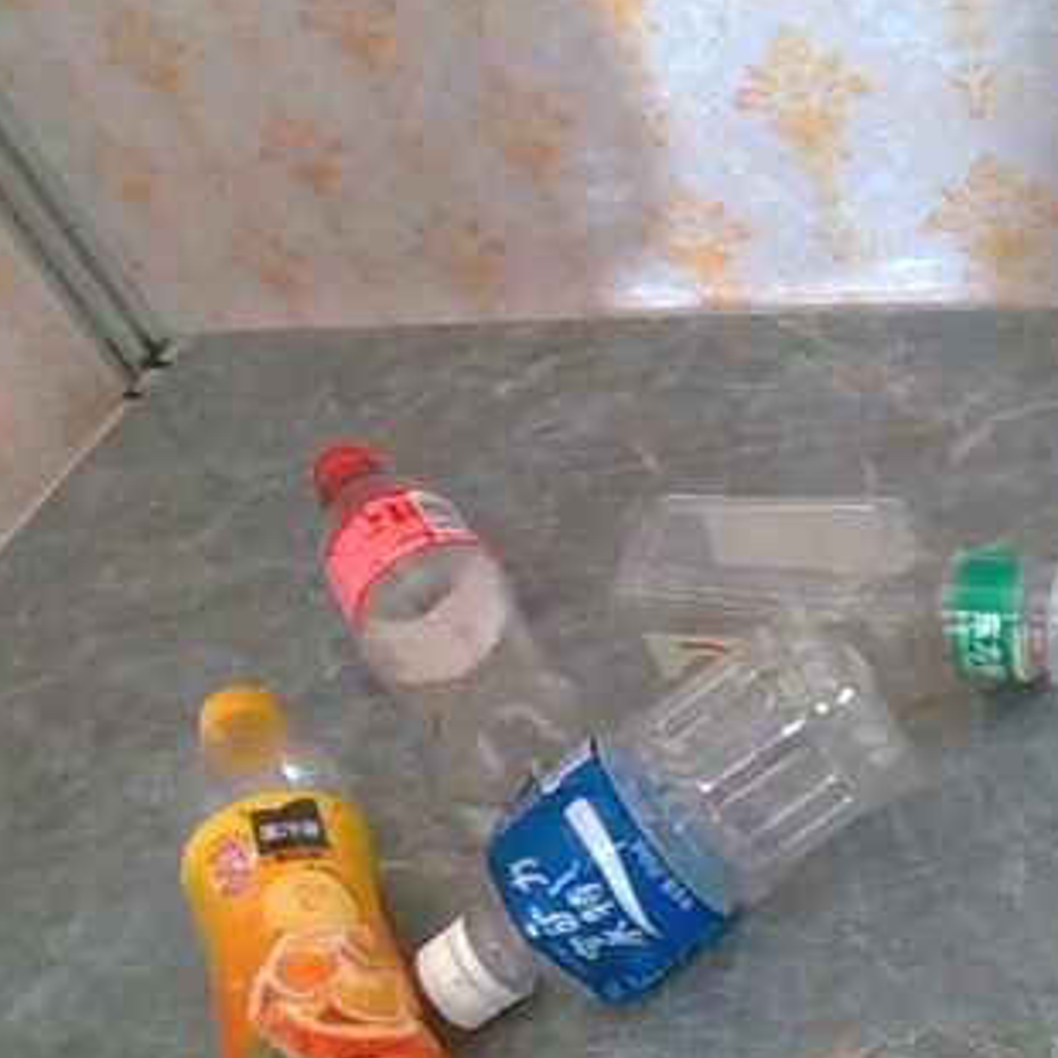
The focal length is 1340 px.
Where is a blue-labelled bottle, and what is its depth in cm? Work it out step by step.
Pixel: (677, 813)
Edge pixels: (434, 1004), (868, 674)
Span in pixels = √((868 - 434)² + (1004 - 674)²) = 545 px
Real span ≈ 16.2 cm
Depth = focal length × real span / span in pixels = 1340 × 16.2 / 545 = 39.8 cm
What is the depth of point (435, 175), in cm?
66.1
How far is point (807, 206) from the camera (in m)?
0.579
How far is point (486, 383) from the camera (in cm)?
66.5
